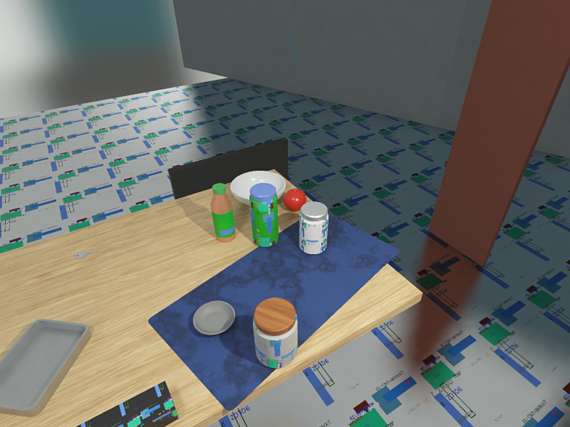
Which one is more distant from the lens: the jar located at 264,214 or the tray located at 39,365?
The jar.
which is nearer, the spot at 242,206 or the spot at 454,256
It looks like the spot at 242,206 is nearer.
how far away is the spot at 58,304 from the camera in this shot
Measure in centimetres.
Its depth is about 76.9cm.
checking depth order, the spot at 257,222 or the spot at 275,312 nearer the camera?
The spot at 275,312 is nearer the lens.
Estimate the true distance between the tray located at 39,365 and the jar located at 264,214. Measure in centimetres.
Around 50.7cm, point to point.
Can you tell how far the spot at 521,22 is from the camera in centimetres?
154.8cm, roughly.
